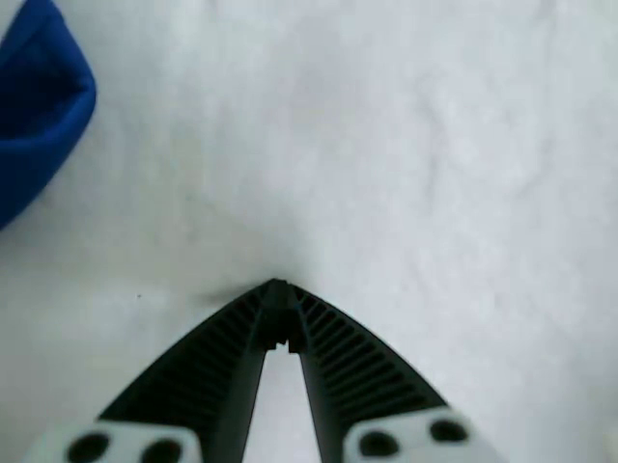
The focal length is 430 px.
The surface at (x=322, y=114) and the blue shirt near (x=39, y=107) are 64 mm apart.
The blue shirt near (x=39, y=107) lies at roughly 98 mm from the camera.
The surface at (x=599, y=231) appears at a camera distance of 116 mm.
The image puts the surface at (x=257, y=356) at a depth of 105 mm.
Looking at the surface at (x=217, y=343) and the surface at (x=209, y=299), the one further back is the surface at (x=209, y=299).
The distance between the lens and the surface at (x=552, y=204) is 114 mm.
